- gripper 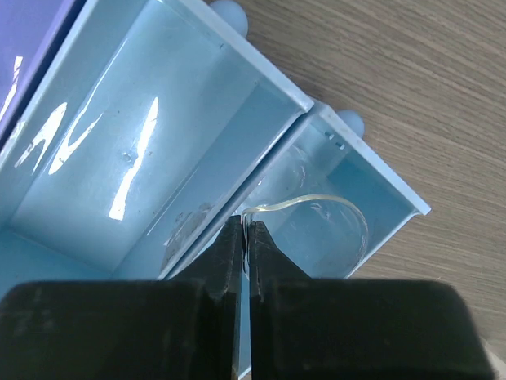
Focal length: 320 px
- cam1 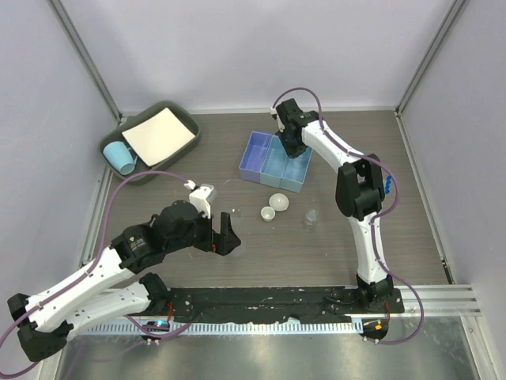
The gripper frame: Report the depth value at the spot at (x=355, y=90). Roughly 189 millimeters.
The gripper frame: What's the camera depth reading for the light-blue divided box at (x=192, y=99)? I'd estimate 174 millimeters.
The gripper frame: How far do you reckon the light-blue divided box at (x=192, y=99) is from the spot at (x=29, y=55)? Estimated: 87 millimeters.
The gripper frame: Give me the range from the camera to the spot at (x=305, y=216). About 201 millimeters from the camera.
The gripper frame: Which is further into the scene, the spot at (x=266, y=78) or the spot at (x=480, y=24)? The spot at (x=480, y=24).
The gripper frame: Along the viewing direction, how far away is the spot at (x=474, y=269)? It's 276 millimeters away.
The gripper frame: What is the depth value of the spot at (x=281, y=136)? Its depth is about 115 millimeters.
